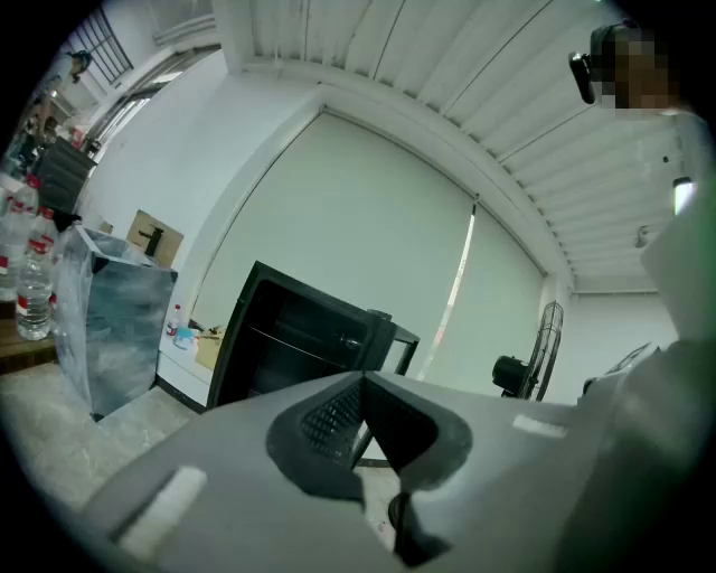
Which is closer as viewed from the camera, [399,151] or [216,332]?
[216,332]

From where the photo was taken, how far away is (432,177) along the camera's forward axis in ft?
4.25

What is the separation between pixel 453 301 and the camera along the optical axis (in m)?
1.25

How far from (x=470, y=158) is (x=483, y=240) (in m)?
0.78

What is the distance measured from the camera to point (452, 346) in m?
1.23

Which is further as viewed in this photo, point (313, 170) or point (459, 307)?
point (459, 307)

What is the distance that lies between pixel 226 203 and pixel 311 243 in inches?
23.85

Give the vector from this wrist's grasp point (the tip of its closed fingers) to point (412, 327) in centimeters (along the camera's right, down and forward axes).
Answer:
(37.1, 24.1, 104.4)

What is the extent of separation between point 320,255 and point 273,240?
0.32 metres

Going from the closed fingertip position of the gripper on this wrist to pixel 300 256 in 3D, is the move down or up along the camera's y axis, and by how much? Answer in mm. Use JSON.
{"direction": "up", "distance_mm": 238}

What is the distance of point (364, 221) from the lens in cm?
112.2

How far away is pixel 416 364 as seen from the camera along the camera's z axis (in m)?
1.15

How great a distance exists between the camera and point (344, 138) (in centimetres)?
114.0

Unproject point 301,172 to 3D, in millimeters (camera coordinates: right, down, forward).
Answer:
(-414, -817, 1049)

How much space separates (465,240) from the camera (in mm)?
1322

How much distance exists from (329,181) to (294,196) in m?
0.27

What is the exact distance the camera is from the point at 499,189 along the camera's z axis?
1237 millimetres

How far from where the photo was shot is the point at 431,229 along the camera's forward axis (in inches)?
48.88

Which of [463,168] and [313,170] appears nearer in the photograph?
[313,170]

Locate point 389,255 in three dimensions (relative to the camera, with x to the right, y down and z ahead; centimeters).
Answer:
(21.3, -21.1, 114.6)

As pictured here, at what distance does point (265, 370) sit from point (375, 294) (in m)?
0.76

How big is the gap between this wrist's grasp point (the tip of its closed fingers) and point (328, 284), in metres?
0.96

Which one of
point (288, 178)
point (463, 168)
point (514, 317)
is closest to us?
point (288, 178)

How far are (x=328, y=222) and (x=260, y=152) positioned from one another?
676 mm

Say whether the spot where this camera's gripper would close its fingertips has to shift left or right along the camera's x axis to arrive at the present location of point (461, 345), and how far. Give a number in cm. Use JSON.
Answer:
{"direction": "right", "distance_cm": 85.0}

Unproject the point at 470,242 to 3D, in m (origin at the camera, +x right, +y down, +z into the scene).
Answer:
(1.008, -0.398, 1.344)

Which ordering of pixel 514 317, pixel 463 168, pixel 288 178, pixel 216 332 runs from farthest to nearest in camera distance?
pixel 514 317 → pixel 463 168 → pixel 288 178 → pixel 216 332
